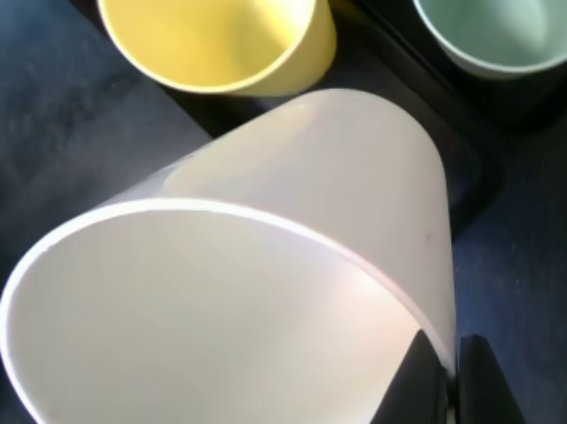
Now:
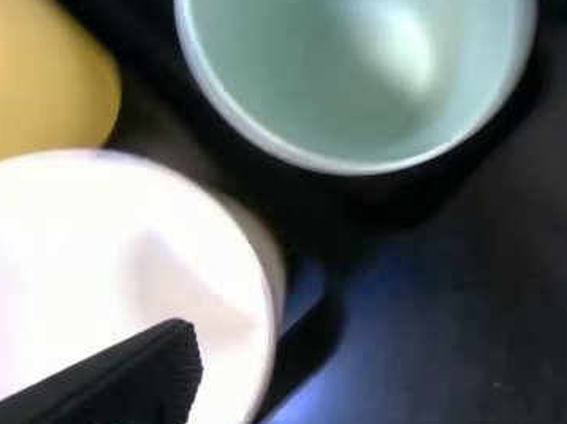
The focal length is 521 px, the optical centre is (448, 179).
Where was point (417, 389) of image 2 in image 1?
[532, 275]
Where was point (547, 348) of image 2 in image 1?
out of view
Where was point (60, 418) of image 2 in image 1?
on the gripper
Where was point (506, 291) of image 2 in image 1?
out of view
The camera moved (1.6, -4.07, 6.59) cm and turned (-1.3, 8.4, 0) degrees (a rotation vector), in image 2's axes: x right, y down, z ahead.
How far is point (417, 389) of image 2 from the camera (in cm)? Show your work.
Same point in image 1: (532, 275)
Lens distortion: small
Corrected for the turn = (532, 275) rotated by (1.3, -8.4, 0) degrees = (455, 262)
Parallax in y = 262 - 389 = -127 px
Pixels from centre = 262 - 179 = 83 px
Depth = (focal length * move down - pixels from centre * move ahead) / parallax = (521 * (-4.07) - 83 * 6.59) / (-127) = (-2120.47 - 546.97) / (-127) = -2667.44 / (-127) = 21.0 cm
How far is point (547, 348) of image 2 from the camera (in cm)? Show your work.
Same point in image 1: out of view, so can't triangulate
Depth ~ 21.8 cm
